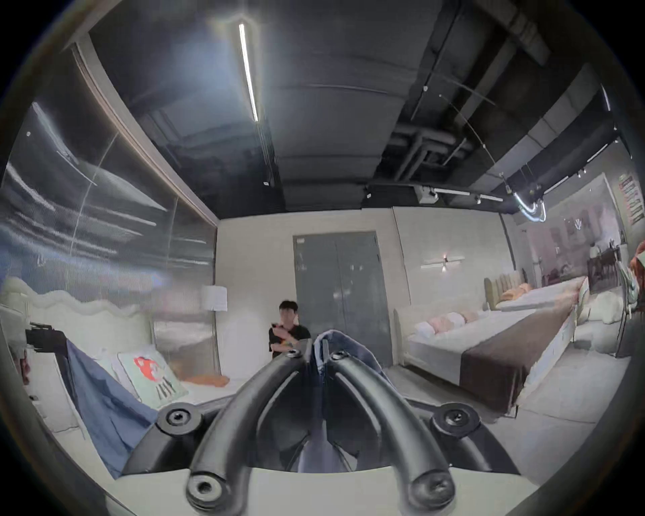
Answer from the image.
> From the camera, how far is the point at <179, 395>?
about 0.8m
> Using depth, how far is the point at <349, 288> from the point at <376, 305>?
about 0.5m
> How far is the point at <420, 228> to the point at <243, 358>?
about 3.9m
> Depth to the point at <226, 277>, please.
about 2.9m
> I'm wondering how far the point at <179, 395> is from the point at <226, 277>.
about 2.3m
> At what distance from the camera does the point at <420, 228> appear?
about 3.4m
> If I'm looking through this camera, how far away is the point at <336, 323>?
about 2.9m
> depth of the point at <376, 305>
about 3.0m
